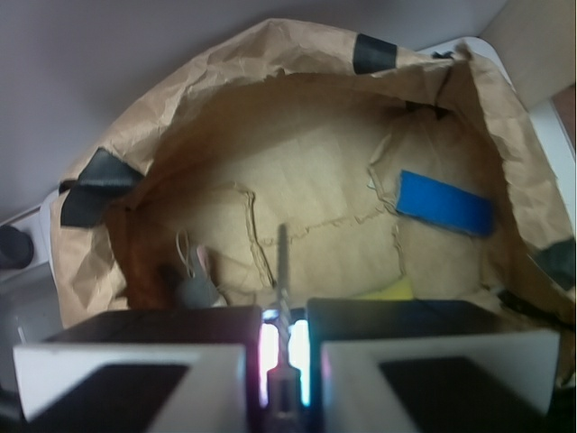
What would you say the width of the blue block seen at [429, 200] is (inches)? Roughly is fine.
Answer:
1 in
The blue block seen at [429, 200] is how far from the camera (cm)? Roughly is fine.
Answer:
20 cm
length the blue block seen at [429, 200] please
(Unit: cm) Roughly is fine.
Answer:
7 cm
